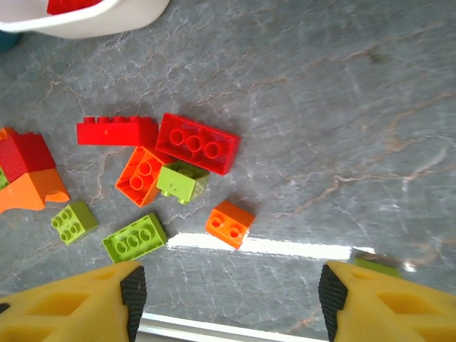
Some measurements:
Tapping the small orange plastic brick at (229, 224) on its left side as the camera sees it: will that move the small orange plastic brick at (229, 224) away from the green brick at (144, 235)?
yes
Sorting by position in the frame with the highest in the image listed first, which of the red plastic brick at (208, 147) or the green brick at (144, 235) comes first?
the red plastic brick
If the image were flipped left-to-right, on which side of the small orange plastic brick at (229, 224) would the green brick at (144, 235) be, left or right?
right
